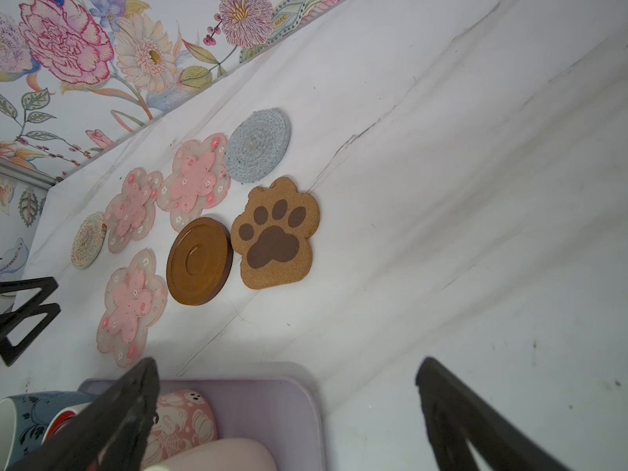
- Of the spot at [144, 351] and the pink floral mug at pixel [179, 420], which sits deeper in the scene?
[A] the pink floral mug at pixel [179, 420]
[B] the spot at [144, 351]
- B
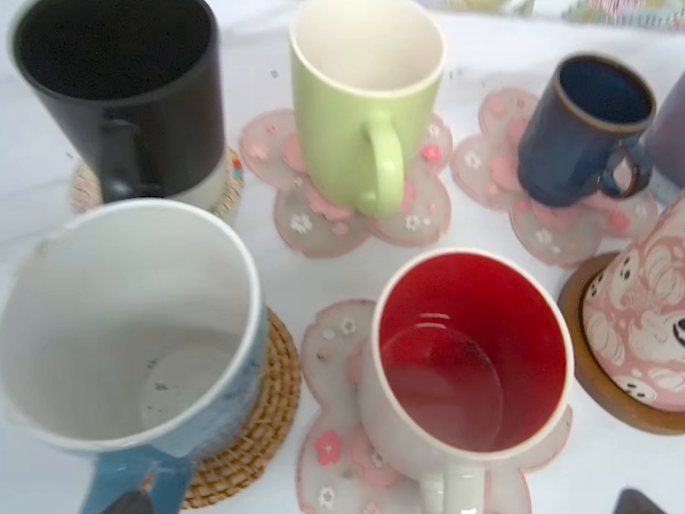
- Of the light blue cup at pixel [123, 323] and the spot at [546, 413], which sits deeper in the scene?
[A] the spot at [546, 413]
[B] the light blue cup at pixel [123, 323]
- B
